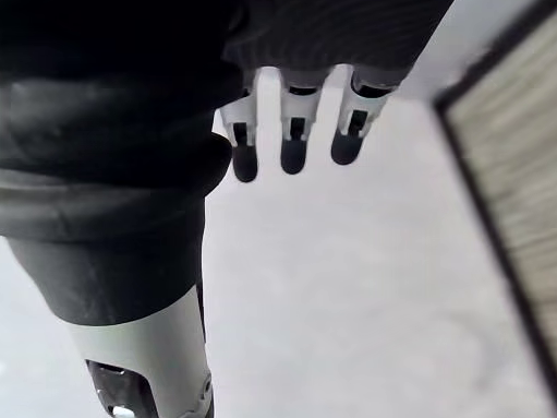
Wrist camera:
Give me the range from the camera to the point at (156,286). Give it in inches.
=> 2.6 in
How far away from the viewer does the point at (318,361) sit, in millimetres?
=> 534 mm
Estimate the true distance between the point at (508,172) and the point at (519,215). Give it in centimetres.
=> 8.0 cm
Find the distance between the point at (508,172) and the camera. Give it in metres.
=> 0.598 m
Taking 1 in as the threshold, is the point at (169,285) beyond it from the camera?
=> yes
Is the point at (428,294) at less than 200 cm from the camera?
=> yes
